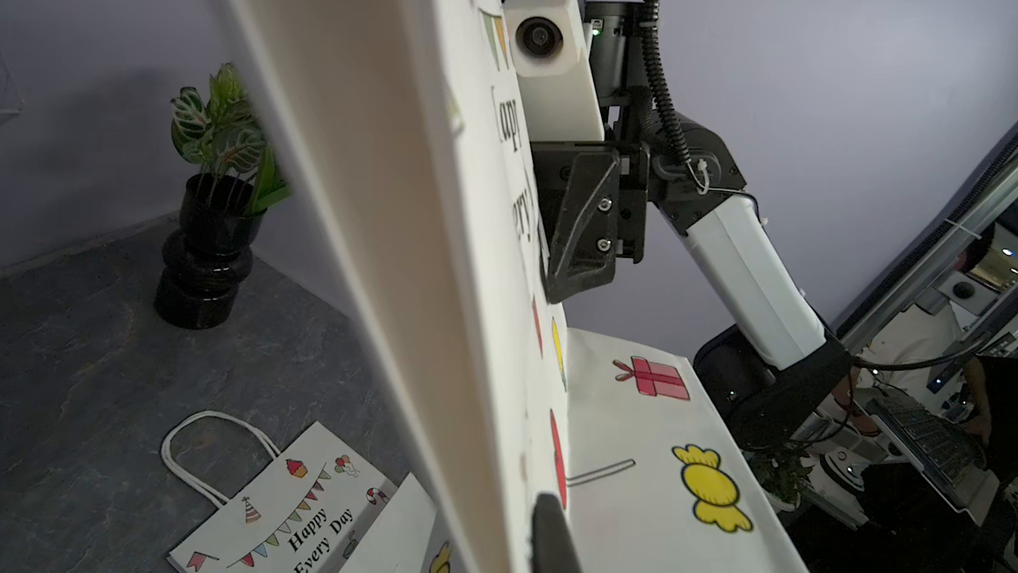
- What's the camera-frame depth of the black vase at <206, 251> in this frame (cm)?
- 59.4 centimetres
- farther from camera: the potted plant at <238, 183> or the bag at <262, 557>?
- the potted plant
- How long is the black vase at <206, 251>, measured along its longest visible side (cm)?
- 19.6 centimetres
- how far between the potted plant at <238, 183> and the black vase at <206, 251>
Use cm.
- 8.9 centimetres
